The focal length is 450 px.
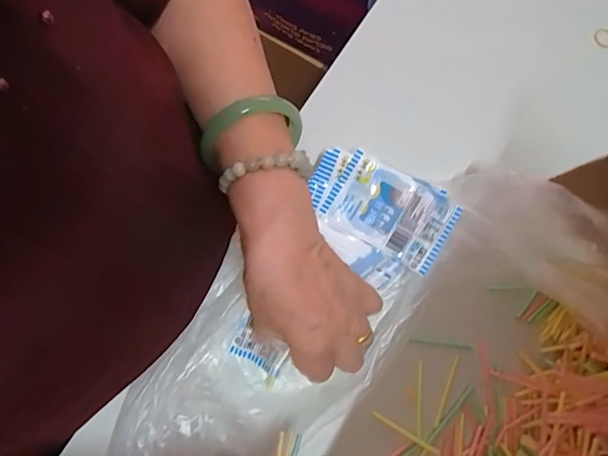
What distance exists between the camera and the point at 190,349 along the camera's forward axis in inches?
14.89

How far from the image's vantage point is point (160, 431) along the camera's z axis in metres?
0.36

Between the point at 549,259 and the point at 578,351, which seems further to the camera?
the point at 578,351

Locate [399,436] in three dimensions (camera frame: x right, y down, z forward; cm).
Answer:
(7.9, 17.2, 37.2)

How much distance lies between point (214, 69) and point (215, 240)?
0.419 feet

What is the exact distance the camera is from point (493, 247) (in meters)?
0.36

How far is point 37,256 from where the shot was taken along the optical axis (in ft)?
0.75

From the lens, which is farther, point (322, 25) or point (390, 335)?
point (322, 25)

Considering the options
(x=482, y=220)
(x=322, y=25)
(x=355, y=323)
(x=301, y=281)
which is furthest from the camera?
(x=322, y=25)

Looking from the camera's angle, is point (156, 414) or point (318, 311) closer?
point (318, 311)

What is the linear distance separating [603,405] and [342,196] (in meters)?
0.26

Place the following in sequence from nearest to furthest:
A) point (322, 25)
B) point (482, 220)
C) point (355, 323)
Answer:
point (355, 323) < point (482, 220) < point (322, 25)

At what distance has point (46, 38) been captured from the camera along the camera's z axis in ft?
0.64

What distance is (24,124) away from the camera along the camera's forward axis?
19.9 centimetres

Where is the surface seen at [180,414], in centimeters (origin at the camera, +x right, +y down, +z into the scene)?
(-9.4, 14.3, 35.5)

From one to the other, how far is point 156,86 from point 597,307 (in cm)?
31.8

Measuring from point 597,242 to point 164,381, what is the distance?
1.128 feet

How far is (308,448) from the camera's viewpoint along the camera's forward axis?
372mm

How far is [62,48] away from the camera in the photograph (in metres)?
0.20

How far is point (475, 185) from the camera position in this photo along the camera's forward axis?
1.273 feet

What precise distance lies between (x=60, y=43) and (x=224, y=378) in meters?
0.28

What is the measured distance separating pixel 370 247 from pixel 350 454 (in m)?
0.17

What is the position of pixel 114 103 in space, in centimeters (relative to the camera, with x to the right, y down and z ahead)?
(-9.4, -6.3, 23.3)
